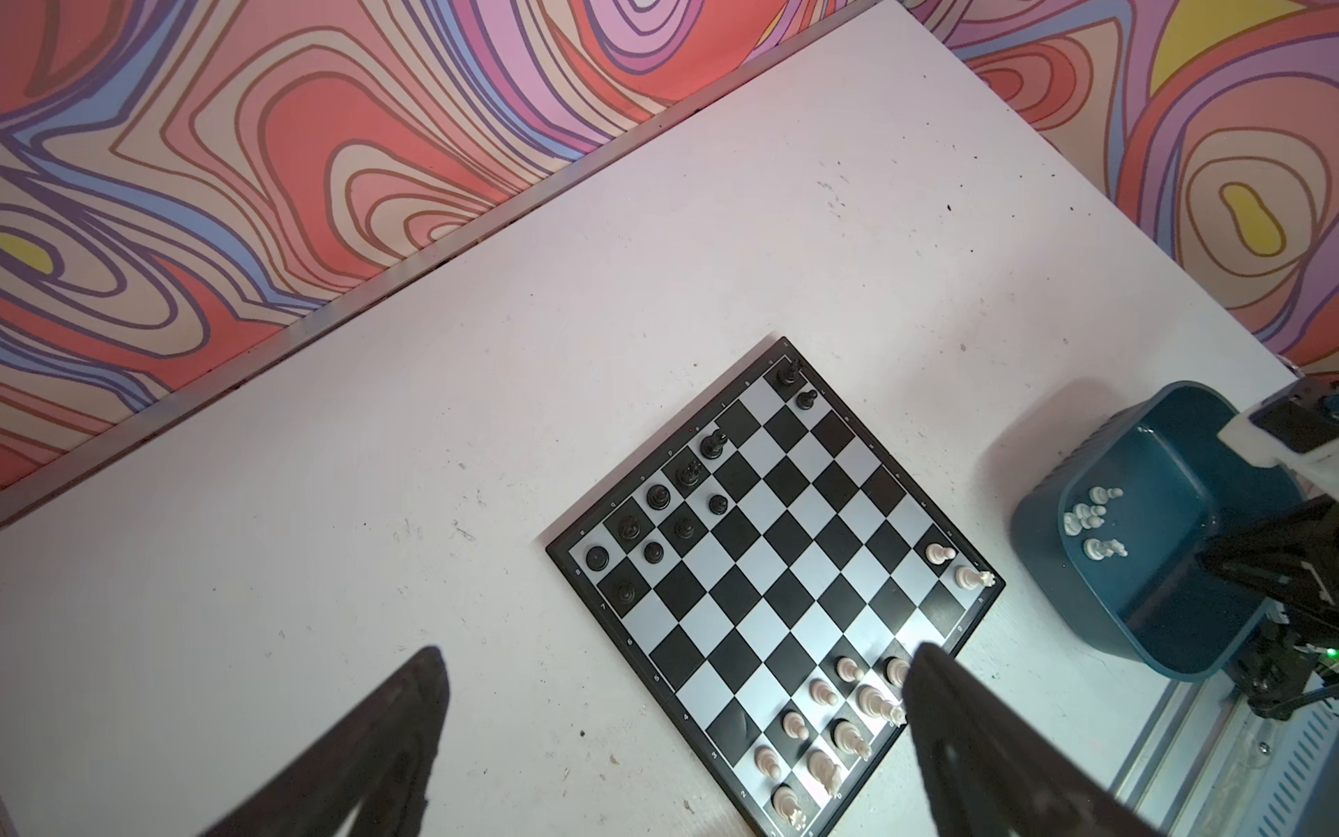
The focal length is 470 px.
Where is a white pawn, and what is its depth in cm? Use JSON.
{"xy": [969, 577], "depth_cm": 39.7}
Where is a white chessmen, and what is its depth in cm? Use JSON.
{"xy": [783, 800], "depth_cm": 33.5}
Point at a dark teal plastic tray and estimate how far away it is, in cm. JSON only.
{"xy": [1146, 605], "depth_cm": 43.2}
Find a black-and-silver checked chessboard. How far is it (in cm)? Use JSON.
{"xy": [802, 579], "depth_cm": 38.7}
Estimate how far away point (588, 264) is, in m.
0.46
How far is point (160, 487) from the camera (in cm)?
36.3
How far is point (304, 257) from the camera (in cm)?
39.1
